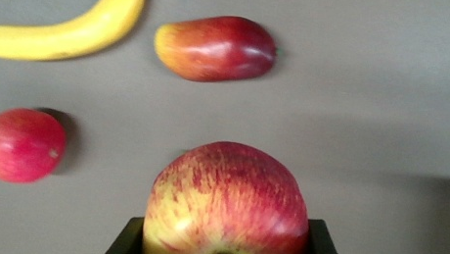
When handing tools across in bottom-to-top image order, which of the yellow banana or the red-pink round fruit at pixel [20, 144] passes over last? the yellow banana
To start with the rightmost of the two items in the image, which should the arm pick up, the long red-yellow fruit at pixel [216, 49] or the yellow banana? the long red-yellow fruit
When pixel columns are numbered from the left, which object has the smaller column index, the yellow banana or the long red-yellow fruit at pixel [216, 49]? the yellow banana
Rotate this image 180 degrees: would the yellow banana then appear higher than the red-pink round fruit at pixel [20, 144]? no
